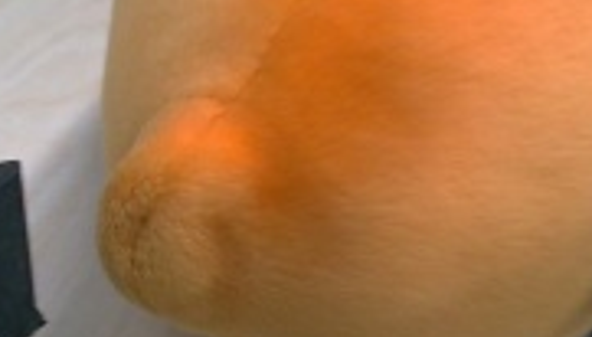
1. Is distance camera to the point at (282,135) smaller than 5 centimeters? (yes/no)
no
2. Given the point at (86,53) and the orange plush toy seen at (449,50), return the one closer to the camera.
orange plush toy seen at (449,50)
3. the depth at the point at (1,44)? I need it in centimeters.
21.2
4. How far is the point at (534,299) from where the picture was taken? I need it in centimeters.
9.1
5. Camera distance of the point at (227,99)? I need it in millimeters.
80
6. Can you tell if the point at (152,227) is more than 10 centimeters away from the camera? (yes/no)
no
